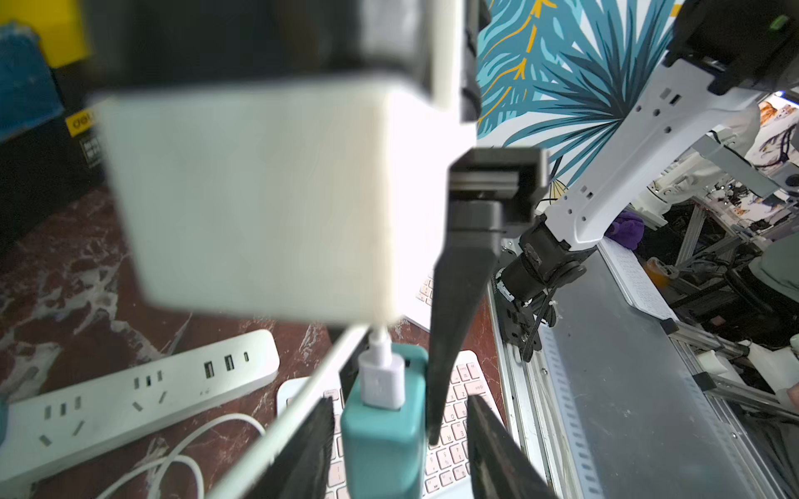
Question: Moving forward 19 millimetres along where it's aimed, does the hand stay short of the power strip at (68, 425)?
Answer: Yes.

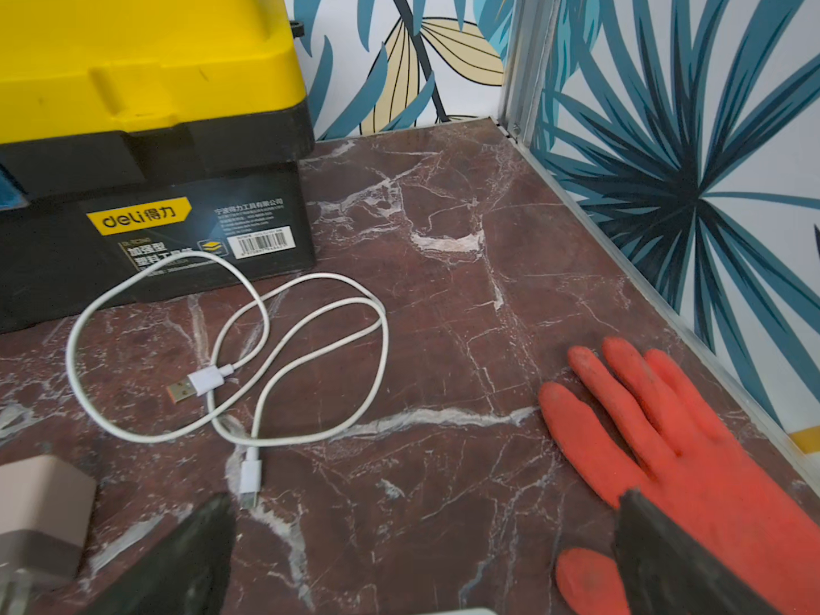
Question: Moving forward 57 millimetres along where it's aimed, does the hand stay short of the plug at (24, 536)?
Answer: No.

